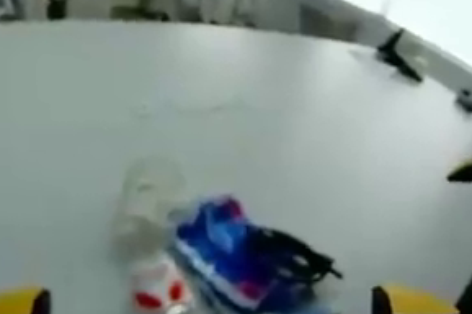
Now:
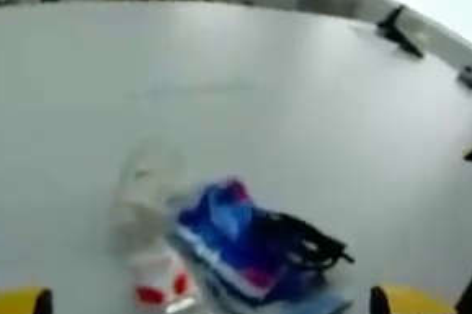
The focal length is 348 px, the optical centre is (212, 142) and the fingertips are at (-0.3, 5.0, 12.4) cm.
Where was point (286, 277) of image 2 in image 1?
[277, 289]
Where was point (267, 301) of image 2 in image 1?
[258, 312]
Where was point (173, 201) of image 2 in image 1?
[174, 215]
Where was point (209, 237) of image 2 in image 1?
[205, 251]
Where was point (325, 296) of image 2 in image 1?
[313, 309]
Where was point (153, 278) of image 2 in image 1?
[151, 285]
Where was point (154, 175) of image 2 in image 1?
[155, 189]
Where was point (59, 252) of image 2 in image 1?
[62, 259]
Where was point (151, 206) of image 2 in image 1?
[152, 220]
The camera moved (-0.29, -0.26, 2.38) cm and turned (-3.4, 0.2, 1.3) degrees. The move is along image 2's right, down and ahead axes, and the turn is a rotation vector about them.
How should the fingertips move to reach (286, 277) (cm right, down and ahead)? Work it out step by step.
Same point in image 1: (277, 289)
Lens distortion: too large to triangulate
Depth by eye ≈ 32.9 cm
Right of the camera ≈ 7.5 cm
Down from the camera ≈ 13.7 cm
From the fingertips = (right, down, depth) - fingertips = (7.5, 13.7, 32.9) - (-0.3, 5.0, 12.4) = (7.8, 8.7, 20.5) cm
If I closed now, would that point be between the fingertips? no
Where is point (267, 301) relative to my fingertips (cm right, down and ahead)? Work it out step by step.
Same point in image 1: (258, 312)
Lens distortion: too large to triangulate
Depth by eye ≈ 32.0 cm
Right of the camera ≈ 5.5 cm
Down from the camera ≈ 16.0 cm
From the fingertips = (right, down, depth) - fingertips = (5.5, 16.0, 32.0) - (-0.3, 5.0, 12.4) = (5.8, 11.0, 19.6) cm
If I closed now, would that point be between the fingertips? no
